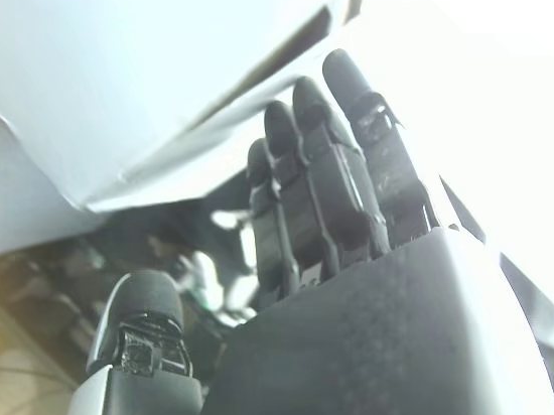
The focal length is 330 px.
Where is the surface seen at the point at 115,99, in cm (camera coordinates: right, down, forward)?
(-6.0, -4.0, 13.0)

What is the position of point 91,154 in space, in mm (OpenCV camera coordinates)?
(-71, -20, 132)

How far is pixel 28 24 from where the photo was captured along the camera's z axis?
0.13 m

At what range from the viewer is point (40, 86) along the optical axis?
0.425 feet

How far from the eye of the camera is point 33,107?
0.13m

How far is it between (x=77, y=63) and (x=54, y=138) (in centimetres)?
2.9

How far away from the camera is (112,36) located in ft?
0.42

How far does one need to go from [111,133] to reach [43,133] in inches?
1.01

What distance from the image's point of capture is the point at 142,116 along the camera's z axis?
13.0cm

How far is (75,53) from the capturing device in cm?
12.9

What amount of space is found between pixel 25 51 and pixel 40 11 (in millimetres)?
16

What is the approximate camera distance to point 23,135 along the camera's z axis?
132 mm

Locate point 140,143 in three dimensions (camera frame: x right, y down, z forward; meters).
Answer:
(-0.052, -0.024, 0.131)

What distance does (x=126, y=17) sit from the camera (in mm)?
127

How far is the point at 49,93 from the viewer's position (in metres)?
0.13
